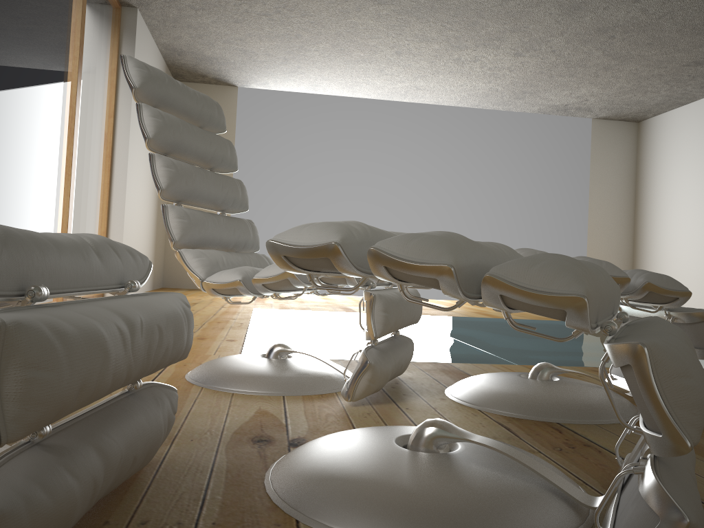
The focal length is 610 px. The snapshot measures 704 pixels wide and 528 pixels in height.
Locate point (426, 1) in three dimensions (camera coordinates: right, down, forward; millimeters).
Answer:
(579, -1899, 4729)

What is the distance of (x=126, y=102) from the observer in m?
5.11

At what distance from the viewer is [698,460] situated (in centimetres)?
126

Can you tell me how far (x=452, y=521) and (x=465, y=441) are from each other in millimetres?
196

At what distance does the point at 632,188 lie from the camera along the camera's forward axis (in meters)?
8.01

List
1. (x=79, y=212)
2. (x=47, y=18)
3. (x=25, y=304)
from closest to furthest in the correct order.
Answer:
(x=25, y=304) < (x=47, y=18) < (x=79, y=212)

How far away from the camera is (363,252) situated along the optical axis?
899 millimetres

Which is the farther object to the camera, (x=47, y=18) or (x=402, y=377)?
(x=47, y=18)

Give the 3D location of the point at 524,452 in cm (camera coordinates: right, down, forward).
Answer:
(31, 37, 109)

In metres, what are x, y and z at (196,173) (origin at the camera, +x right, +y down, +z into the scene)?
(-0.49, -0.23, 1.91)

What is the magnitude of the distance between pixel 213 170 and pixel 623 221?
7058 millimetres

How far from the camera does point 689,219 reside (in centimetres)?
696

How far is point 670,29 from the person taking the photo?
504cm

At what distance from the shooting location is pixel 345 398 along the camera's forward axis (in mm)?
1583

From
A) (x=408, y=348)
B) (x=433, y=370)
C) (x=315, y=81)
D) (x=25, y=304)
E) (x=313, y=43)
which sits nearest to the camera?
(x=25, y=304)

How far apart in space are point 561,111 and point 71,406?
7869mm

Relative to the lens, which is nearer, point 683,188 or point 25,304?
point 25,304

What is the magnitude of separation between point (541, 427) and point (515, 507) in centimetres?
65

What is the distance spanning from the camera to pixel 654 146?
25.2 ft

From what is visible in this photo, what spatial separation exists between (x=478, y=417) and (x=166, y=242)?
20.3 ft

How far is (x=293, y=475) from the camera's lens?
0.97 meters

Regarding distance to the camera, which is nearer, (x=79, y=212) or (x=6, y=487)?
(x=6, y=487)

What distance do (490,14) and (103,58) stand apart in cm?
308
